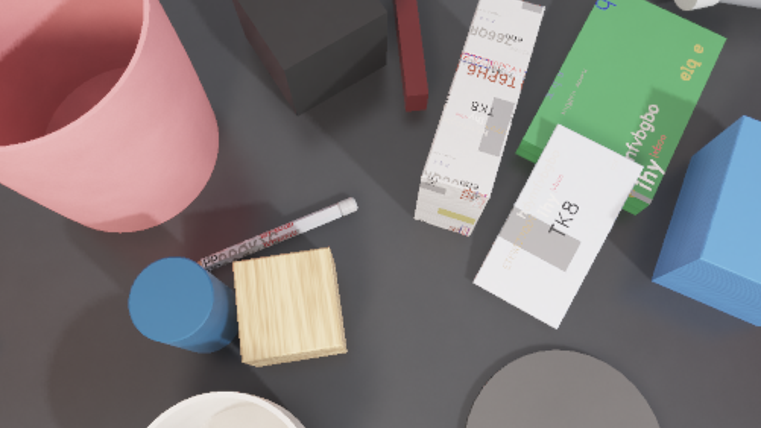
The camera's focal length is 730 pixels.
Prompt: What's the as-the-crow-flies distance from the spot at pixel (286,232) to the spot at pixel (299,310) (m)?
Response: 0.054 m.

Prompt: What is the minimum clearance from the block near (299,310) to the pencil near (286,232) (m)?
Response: 0.009 m.

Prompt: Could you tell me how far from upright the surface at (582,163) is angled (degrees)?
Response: 73°.

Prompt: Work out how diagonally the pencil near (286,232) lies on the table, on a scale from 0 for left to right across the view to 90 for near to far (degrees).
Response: 23°.

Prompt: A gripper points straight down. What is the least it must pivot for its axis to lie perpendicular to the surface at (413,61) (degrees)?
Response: 0°.

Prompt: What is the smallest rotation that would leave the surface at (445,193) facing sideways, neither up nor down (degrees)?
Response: 0°.

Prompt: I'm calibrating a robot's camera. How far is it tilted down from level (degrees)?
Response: 76°.

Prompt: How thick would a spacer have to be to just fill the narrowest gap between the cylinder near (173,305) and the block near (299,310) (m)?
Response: 0.005 m.

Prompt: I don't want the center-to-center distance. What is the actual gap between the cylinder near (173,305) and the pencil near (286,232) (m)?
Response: 0.004 m.

